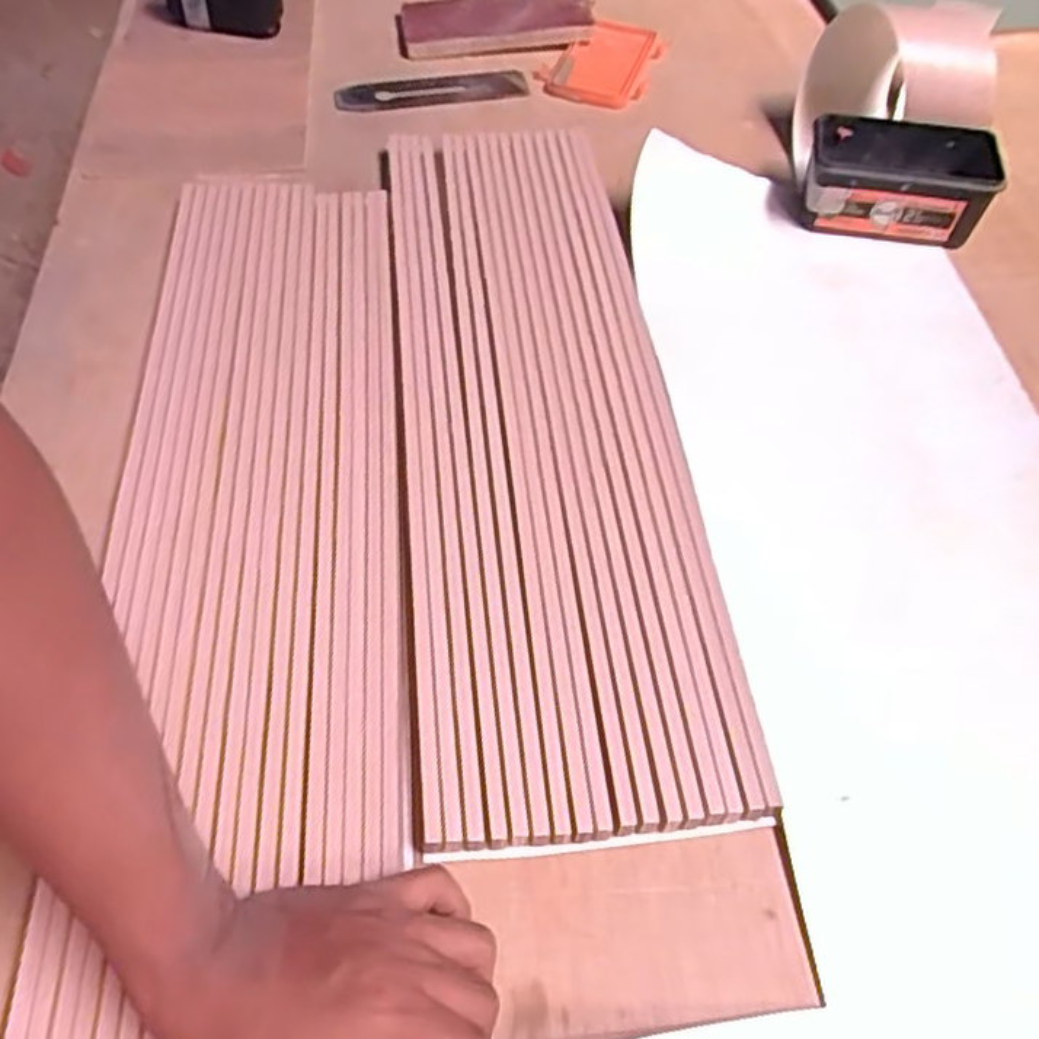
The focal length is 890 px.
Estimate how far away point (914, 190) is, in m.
0.704
